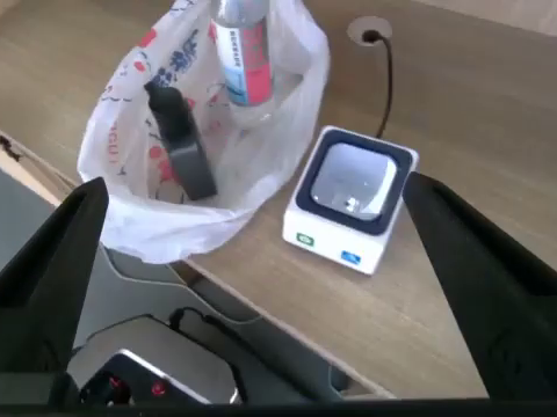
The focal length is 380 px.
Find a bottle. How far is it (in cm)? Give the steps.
Pixel: (237, 58)
Opposite edges: (221, 64), (269, 61)
Size in pixels = sqrt((269 - 221)^2 + (64 - 61)^2) = 48 px
Actual size ≈ 5.0 cm
Distance from the camera = focal length * actual size / size in pixels = 380 * 5.0 / 48 = 39.6 cm
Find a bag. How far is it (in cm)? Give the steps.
Pixel: (161, 227)
Opposite edges: (128, 55), (276, 190)
Size in pixels = sqrt((276 - 128)^2 + (190 - 55)^2) = 200 px
Actual size ≈ 20.0 cm
Distance from the camera = focal length * actual size / size in pixels = 380 * 20.0 / 200 = 38.0 cm
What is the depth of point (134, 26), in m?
0.619
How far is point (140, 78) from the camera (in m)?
0.368
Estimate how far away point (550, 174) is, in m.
0.391
